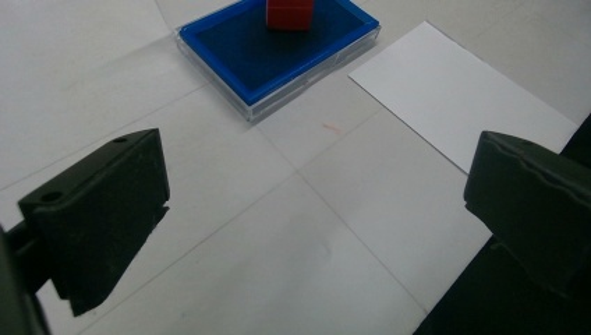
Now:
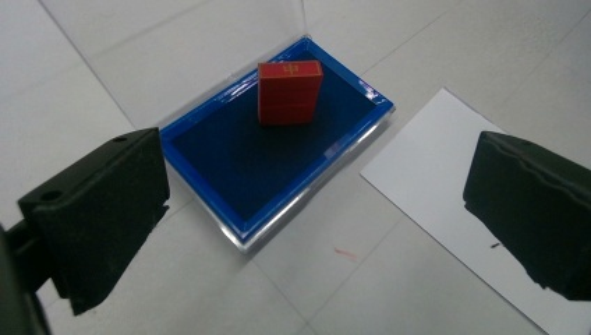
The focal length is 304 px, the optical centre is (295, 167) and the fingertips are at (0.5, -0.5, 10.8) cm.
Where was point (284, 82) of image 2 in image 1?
out of view
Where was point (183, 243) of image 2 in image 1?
[200, 110]
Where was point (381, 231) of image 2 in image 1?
[362, 115]
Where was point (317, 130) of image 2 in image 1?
[313, 37]
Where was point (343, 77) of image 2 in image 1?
[337, 1]
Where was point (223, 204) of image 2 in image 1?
[235, 78]
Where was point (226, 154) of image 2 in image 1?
[239, 46]
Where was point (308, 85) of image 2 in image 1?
out of view
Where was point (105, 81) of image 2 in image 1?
out of view
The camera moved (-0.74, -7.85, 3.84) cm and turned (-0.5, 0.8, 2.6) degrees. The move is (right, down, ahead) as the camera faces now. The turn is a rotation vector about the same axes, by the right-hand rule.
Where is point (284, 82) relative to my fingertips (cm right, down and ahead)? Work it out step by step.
In image 1: out of view, so can't triangulate
Depth by eye ≈ 15.4 cm
Right of the camera = (x - centre x) * depth / focal length = (284 - 295) * 15.4 / 304 = -0.6 cm
Down from the camera = (y - centre y) * depth / focal length = (82 - 167) * 15.4 / 304 = -4.3 cm
Offset = (right, down, depth) - fingertips = (-0.6, -4.3, 15.4) - (0.5, -0.5, 10.8) = (-1.1, -3.8, 4.6) cm
Between the fingers? no
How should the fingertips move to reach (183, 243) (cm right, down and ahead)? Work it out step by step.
In image 1: (200, 110)
Lens distortion: small
With the camera's turn undone = (200, 110) rotated by (0.5, -0.8, -2.6) degrees = (193, 111)
Shift in y = 111 - 243 = -132 px
Pixels from centre = 111 - 167 = -56 px
Depth = (focal length * move down - pixels from centre * move ahead) / shift = (304 * (-7.85) - (-56) * 3.84) / (-132) = (-2386.4 - (-215.04)) / (-132) = -2171.36 / (-132) = 16.4 cm
Right of the camera = (x - centre x) * depth / focal length = (183 - 295) * 16.4 / 304 = -6.0 cm
Down from the camera = (y - centre y) * depth / focal length = (243 - 167) * 16.4 / 304 = 4.1 cm
Offset = (right, down, depth) - fingertips = (-6.0, 4.1, 16.4) - (0.5, -0.5, 10.8) = (-6.5, 4.6, 5.6) cm
Between the fingers? no
